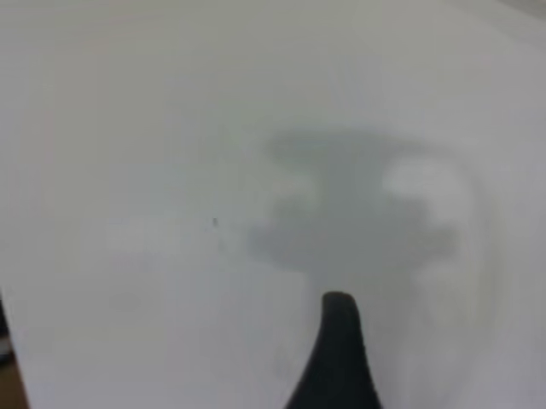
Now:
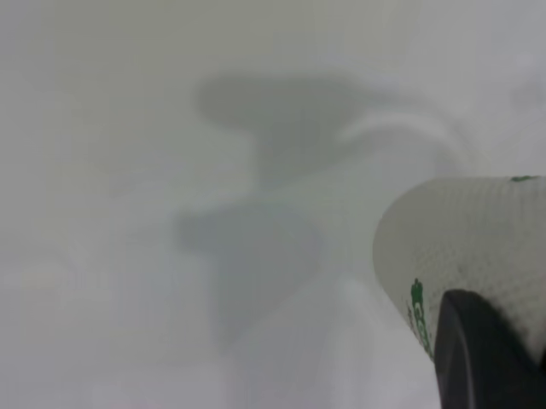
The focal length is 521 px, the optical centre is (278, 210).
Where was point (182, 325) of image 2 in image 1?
[309, 65]
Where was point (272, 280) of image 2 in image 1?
[390, 38]
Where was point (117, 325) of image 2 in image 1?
[258, 57]
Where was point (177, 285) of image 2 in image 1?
[312, 31]
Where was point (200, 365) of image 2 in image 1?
[317, 100]
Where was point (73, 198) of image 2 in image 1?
out of view
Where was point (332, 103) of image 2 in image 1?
out of view
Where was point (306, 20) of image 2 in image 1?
out of view
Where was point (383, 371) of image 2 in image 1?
[468, 127]
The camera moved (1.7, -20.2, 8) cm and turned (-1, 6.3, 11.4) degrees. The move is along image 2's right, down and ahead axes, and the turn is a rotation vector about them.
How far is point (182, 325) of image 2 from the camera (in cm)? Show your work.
Match in image 1: (309, 65)
Lens distortion: small
With the camera's turn undone = (309, 65) rotated by (1, -6.3, -11.4) degrees = (222, 57)
Disparity in y = 57 − 325 = -268 px
Pixels from centre = 57 − 210 = -153 px
Depth = (focal length × move down − pixels from centre × move ahead) / disparity = (521 × (-20.2) − (-153) × 8) / (-268) = (-10524.2 − (-1224)) / (-268) = -9300.2 / (-268) = 34.7 cm
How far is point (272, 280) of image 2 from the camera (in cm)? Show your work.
Match in image 1: (390, 38)
Lens distortion: small
With the camera's turn undone = (390, 38) rotated by (1, -6.3, -11.4) degrees = (296, 17)
Disparity in y = 17 − 280 = -263 px
Pixels from centre = 17 − 210 = -193 px
Depth = (focal length × move down − pixels from centre × move ahead) / disparity = (521 × (-20.2) − (-193) × 8) / (-263) = (-10524.2 − (-1544)) / (-263) = -8980.2 / (-263) = 34.1 cm
